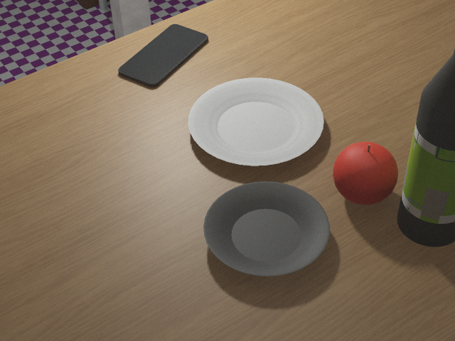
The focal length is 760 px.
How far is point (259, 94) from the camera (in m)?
1.063
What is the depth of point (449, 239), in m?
0.865
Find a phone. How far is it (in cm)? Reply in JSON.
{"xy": [163, 55], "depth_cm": 113.6}
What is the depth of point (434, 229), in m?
0.849
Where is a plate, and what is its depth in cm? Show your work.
Location: (266, 229)
Endpoints: (203, 228), (329, 228)
Size in pixels = 329 − 203 = 126 px
True size ≈ 14.5 cm
Depth = focal length × true size / size in pixels = 760 × 14.5 / 126 = 87.5 cm
